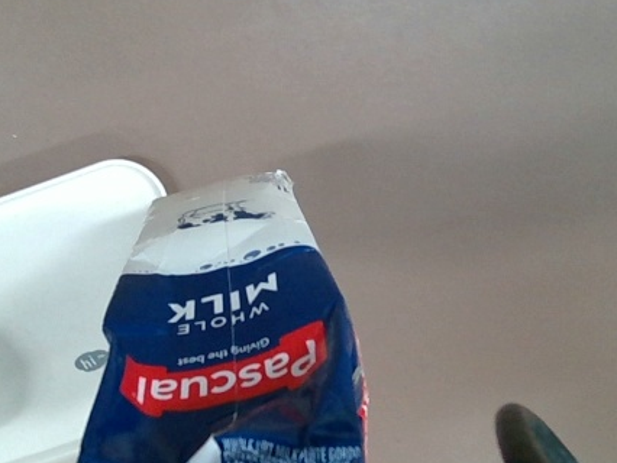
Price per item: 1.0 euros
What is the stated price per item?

The stated price is 1.0 euros per item.

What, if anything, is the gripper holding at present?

Nothing visible.

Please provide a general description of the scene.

A dark blue and white carton of Pascual whole milk appears upside down in the view, with a red banner bearing the brand name. A white object with a rounded corner lies to its left on a plain greyish-brown surface. A dark object, possibly a gripper finger, is partly visible at the lower right edge.

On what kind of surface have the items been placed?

The items are on a plain, greyish-brown surface.

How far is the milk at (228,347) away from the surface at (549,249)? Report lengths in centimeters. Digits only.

38.0

